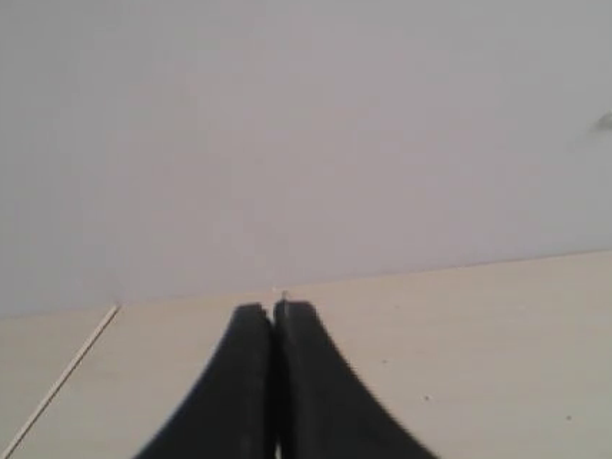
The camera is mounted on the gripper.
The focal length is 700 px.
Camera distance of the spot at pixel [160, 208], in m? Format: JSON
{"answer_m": 0.707}
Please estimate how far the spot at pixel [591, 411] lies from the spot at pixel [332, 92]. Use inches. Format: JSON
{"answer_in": 12.8}
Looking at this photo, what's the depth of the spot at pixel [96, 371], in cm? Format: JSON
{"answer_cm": 65.7}
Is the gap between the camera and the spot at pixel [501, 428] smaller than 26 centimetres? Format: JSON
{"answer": false}
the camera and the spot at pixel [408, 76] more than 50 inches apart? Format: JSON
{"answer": false}
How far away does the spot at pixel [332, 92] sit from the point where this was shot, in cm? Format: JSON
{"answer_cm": 63.3}
